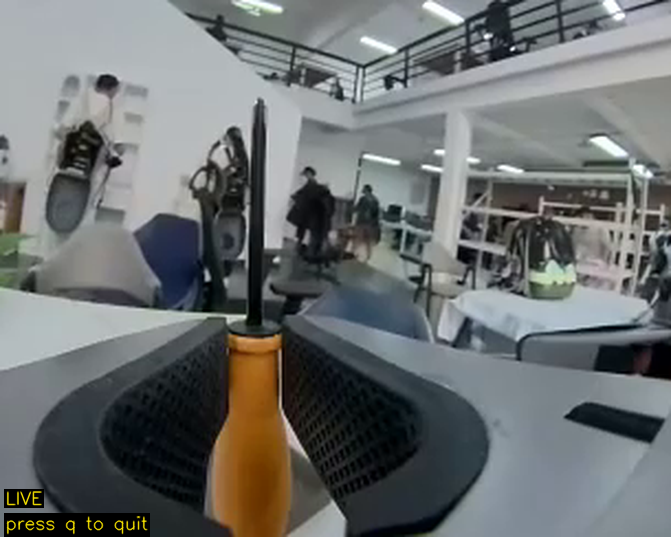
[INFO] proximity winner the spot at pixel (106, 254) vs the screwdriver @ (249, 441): the screwdriver @ (249, 441)
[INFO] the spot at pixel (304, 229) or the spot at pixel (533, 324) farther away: the spot at pixel (304, 229)
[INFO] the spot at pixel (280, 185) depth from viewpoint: 3.86 m
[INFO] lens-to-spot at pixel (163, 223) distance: 1.63 m
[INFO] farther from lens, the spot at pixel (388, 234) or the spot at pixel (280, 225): the spot at pixel (388, 234)
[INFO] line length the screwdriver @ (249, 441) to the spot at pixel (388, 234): 7.02 m
